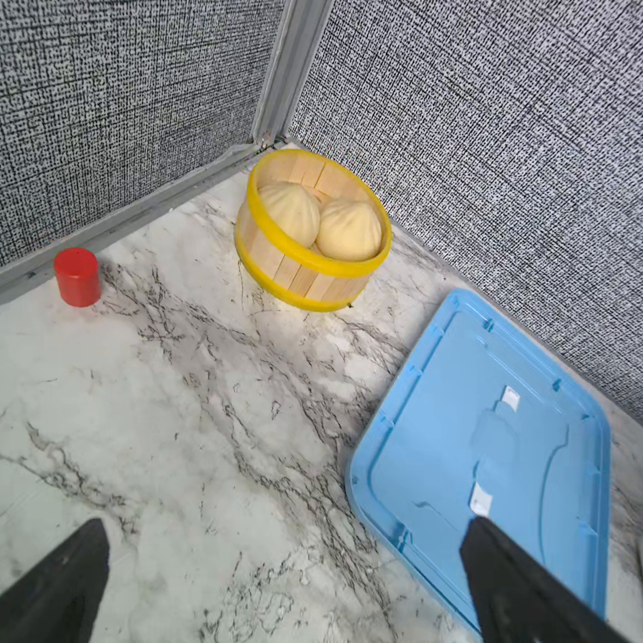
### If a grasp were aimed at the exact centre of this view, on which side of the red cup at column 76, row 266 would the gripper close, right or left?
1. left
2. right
2. right

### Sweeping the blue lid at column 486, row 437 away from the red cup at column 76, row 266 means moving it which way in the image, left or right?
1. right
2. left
1. right

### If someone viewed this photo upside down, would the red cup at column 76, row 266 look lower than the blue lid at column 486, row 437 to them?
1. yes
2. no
1. yes

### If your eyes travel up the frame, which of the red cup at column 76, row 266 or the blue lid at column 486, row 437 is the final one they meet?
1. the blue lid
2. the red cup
2. the red cup

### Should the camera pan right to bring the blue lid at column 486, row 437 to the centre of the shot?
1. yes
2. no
1. yes

